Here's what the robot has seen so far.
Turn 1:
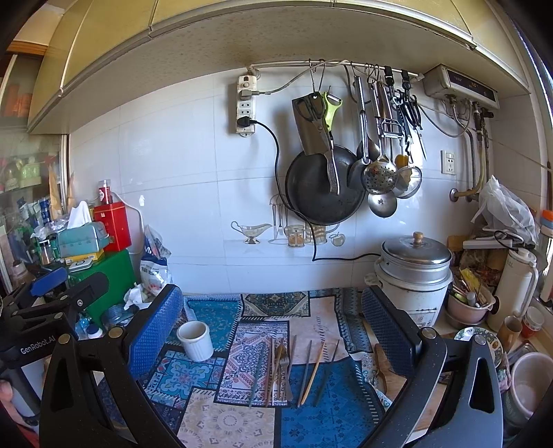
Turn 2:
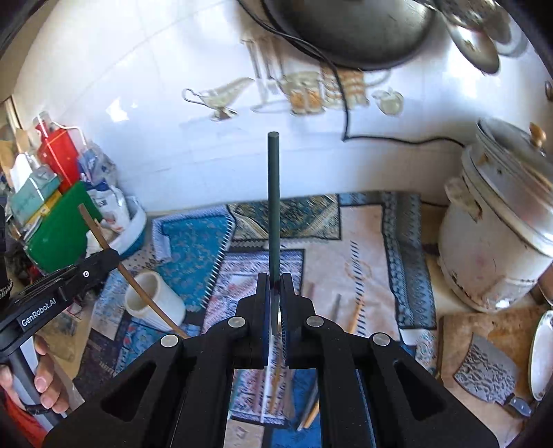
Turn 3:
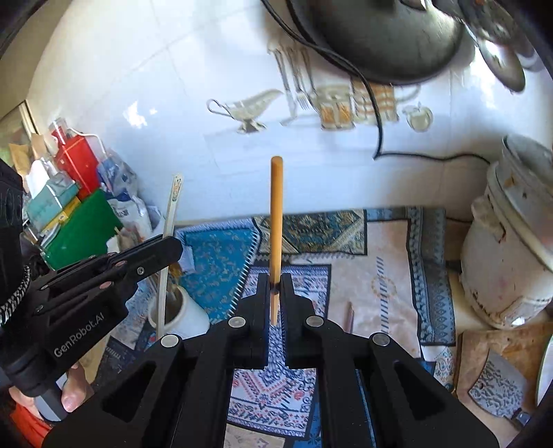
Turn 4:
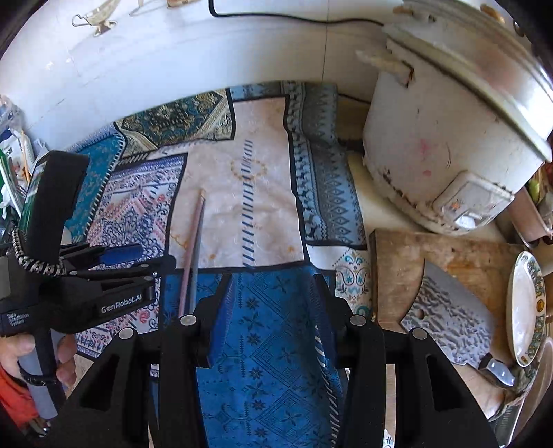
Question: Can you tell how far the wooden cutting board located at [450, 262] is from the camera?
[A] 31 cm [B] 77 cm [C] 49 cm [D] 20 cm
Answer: D

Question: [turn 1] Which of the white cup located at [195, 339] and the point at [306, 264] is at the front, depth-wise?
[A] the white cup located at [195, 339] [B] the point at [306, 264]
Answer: A

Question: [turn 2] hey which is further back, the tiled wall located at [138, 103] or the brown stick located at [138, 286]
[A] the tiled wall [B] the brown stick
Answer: A

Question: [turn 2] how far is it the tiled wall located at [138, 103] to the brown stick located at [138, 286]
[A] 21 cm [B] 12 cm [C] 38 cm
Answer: C

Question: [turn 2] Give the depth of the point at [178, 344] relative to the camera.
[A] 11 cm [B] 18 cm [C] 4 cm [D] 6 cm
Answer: D

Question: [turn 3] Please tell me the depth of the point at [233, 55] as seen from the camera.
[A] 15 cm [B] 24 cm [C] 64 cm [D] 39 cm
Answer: B

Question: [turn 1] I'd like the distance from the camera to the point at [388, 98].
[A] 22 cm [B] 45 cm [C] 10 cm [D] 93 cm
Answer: B

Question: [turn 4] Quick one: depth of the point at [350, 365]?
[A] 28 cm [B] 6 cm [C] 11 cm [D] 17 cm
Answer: B

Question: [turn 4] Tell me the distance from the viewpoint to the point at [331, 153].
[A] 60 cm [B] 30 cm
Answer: B

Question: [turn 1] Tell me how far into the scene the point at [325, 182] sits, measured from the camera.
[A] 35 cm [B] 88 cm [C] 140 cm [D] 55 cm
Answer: D

